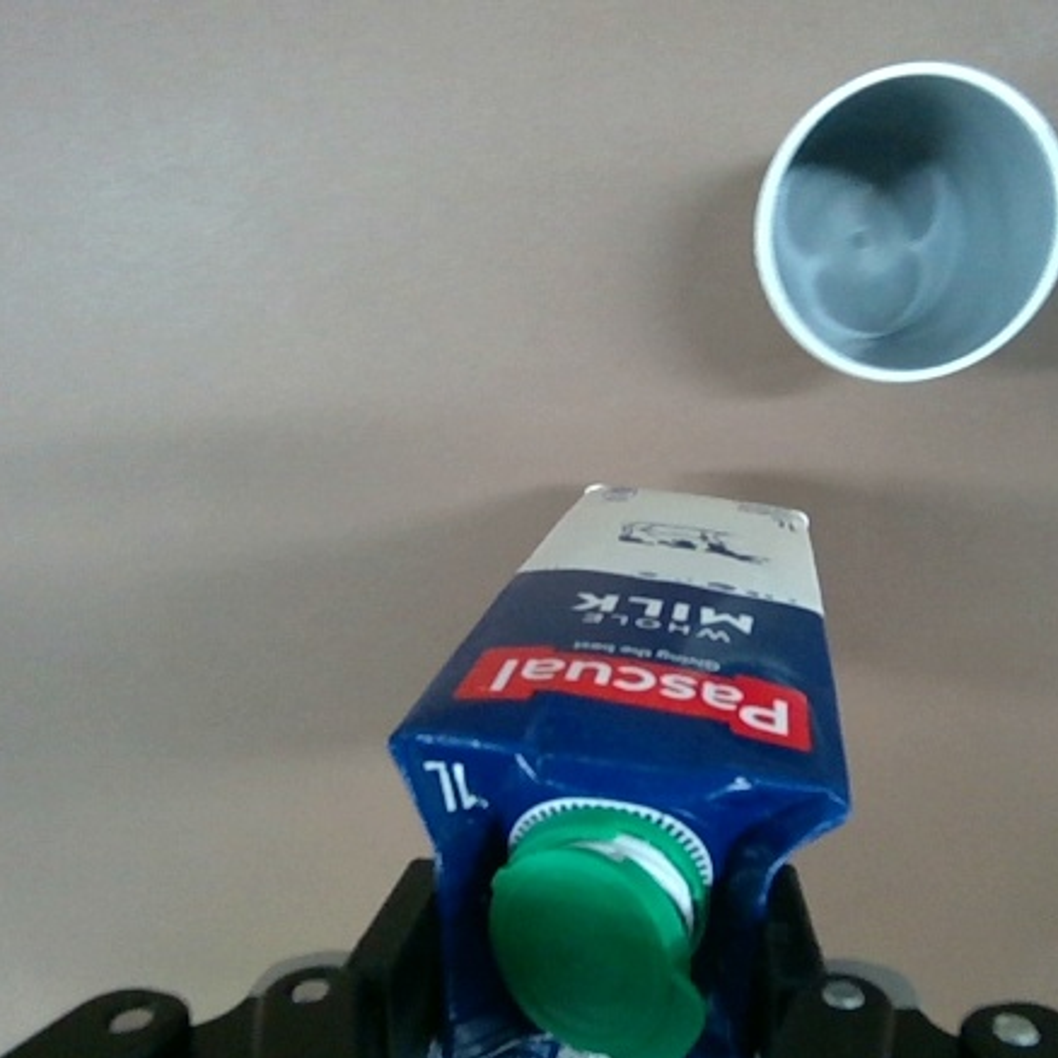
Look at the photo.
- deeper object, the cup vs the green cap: cup
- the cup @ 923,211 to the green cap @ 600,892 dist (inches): 11.5
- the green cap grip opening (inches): 1.2
